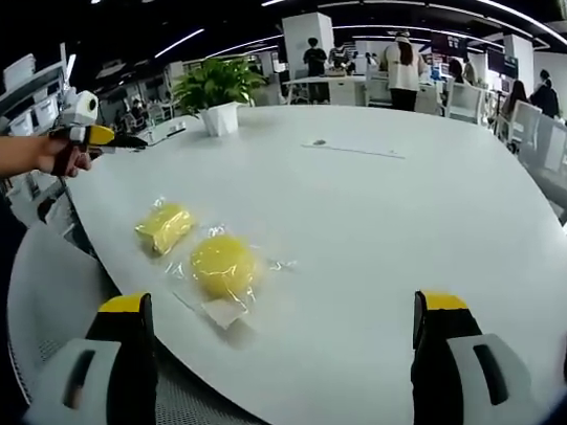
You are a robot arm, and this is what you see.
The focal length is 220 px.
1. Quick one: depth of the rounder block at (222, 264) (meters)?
0.243 m
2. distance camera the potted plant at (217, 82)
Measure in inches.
27.2 in
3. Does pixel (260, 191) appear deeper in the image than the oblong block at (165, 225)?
yes
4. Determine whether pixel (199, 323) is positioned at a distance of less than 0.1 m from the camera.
no
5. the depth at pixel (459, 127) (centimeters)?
65.4 cm
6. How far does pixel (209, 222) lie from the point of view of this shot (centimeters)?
38.0 cm
